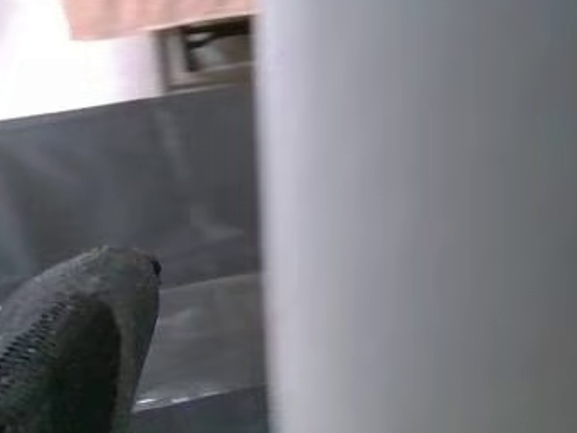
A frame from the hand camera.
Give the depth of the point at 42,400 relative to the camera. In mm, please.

Maybe 67 mm.

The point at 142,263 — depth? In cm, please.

I'd estimate 9.5 cm.

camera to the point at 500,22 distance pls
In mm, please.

The depth is 34 mm.

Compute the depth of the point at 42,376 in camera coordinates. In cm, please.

The camera is 6.8 cm from the point at 42,376.

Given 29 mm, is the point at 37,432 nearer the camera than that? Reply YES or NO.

NO

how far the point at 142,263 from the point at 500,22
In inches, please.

2.8 in or so.

